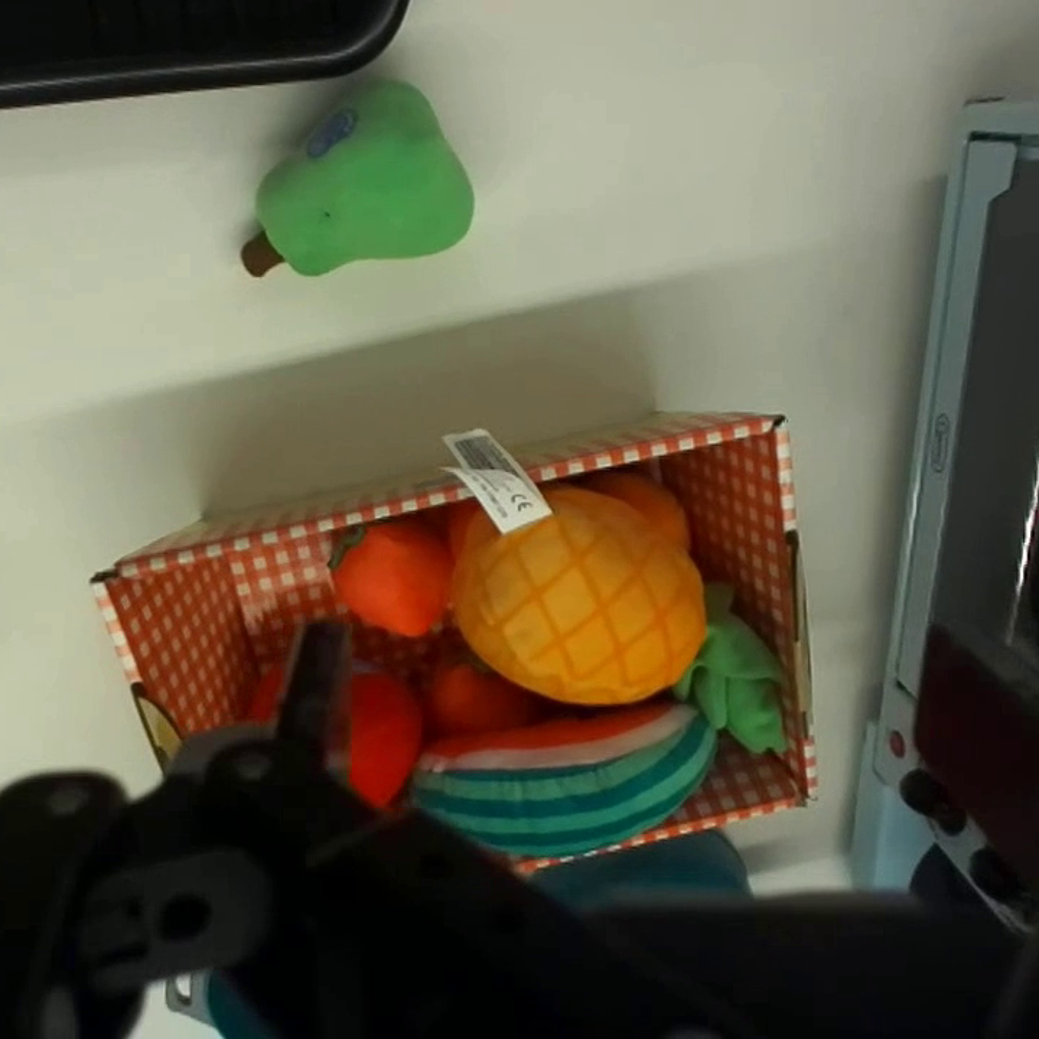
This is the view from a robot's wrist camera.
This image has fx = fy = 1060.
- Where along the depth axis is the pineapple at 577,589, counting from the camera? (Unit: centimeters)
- 37.4 centimeters
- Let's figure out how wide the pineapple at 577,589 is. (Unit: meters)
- 0.088 meters
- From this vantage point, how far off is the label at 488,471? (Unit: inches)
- 14.5 inches
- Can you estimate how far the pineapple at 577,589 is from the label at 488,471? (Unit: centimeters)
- 5.3 centimeters
